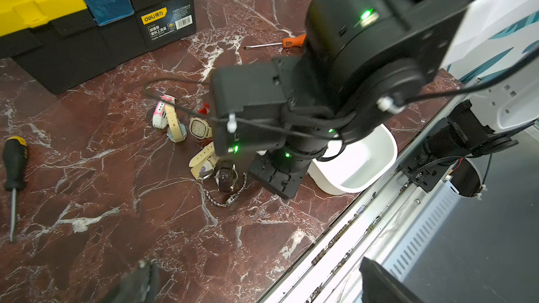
What's the distance from the claw tips to the black-and-yellow screwdriver at (x=13, y=171)? Use cm. -> 45.0
